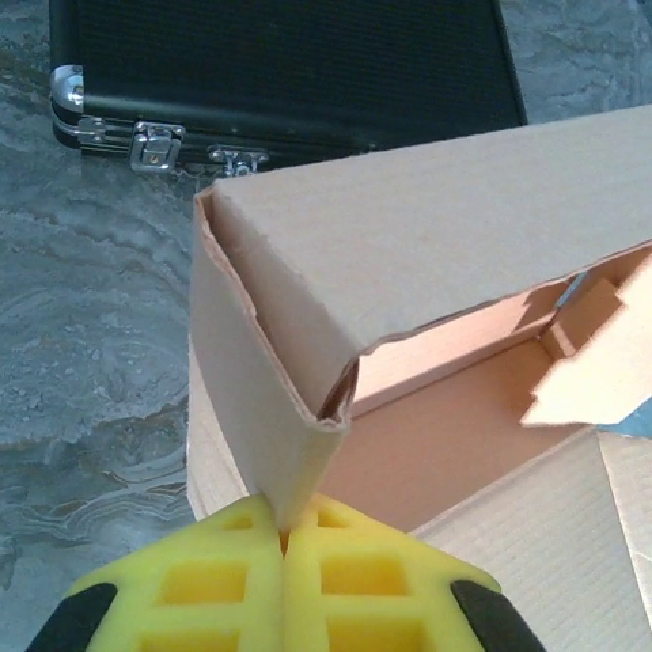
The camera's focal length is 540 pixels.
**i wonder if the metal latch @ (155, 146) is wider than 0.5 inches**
yes

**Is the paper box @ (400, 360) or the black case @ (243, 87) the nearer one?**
The paper box sits closer.

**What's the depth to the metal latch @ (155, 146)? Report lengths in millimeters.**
It's about 283 millimeters away.

